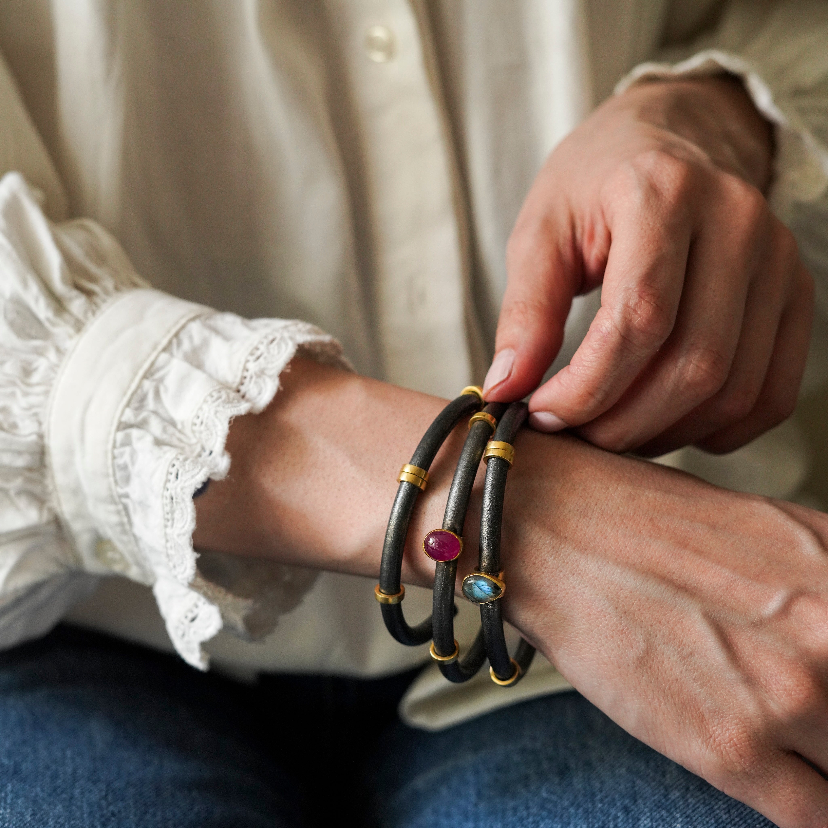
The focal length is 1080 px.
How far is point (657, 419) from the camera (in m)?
0.272
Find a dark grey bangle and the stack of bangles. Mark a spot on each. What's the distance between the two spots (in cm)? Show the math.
Dark grey bangle: pixel (490, 554), depth ≈ 25.1 cm
Stack of bangles: pixel (449, 542), depth ≈ 25.0 cm
Difference across the image ≈ 1.0 cm
Depth difference = 25.1 − 25.0 = 0.1 cm
Straight-line distance = √(difference across the image² + depth difference²) = √(1.0² + 0.1²) = 1.0 cm
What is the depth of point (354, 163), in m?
0.354
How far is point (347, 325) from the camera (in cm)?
35.3
